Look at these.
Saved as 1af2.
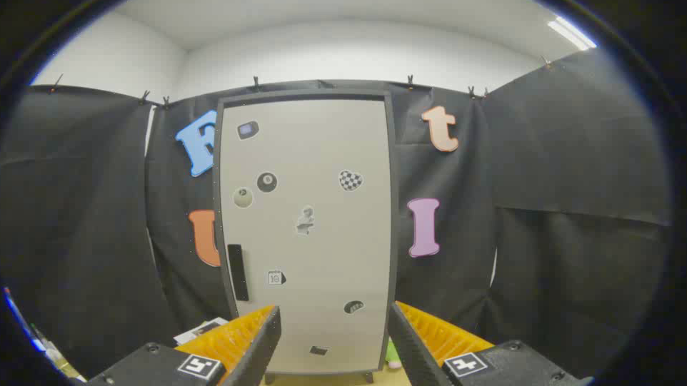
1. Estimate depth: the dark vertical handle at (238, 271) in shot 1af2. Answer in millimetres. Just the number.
445
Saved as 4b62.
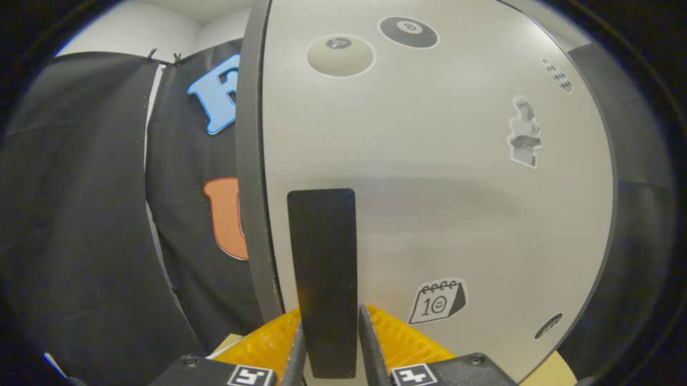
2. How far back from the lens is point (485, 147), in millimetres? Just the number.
147
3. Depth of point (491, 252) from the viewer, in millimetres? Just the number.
149
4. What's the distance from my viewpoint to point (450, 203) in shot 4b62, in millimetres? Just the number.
147
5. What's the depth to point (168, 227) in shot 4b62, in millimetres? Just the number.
725
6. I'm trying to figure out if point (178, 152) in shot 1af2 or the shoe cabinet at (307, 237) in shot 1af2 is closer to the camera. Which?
shoe cabinet at (307, 237) in shot 1af2
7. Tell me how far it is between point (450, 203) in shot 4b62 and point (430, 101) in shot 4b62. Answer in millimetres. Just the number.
89
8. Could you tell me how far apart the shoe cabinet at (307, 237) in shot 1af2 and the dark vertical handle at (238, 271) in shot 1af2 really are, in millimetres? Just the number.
184
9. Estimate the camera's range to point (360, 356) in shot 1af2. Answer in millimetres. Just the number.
467
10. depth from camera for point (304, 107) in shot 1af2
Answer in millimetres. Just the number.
491
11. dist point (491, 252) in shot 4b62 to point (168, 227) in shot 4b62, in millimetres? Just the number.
1014
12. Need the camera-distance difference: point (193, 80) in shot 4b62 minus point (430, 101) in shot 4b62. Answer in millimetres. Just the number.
570
